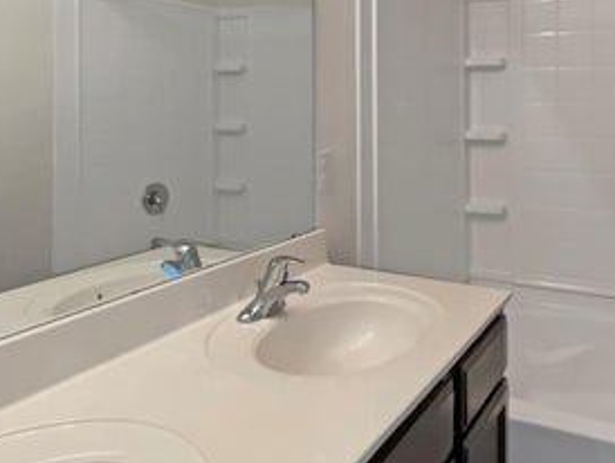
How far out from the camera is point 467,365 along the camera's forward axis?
1.19 m

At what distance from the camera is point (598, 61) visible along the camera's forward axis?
245 centimetres

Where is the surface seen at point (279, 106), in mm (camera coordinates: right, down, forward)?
(-63, -323, 1669)

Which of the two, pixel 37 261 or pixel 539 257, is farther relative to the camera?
pixel 539 257

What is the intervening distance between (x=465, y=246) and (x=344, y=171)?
110 centimetres

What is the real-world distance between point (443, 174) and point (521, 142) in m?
0.40

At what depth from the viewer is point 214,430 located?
0.88m

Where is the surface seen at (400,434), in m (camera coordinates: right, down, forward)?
(0.14, 0.29, 0.93)

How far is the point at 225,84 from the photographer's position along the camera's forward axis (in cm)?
152

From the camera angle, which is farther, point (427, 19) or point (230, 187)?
point (427, 19)

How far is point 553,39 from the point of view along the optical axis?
100 inches

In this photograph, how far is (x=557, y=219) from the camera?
8.54 ft

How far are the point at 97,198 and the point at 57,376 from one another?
33 cm

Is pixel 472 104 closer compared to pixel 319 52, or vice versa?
pixel 319 52

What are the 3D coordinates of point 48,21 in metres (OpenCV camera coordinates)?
(-0.41, -0.34, 1.09)

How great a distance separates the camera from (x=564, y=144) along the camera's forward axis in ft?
8.40

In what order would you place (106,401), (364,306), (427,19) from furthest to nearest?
(427,19) > (364,306) > (106,401)

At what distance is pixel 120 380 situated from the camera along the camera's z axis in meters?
1.07

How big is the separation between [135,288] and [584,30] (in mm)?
2098

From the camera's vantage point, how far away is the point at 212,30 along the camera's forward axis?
4.78ft

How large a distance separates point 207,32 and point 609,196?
5.91ft

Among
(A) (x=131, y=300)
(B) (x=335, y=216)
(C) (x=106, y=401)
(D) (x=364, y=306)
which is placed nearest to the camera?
(C) (x=106, y=401)

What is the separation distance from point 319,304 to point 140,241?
0.42 meters
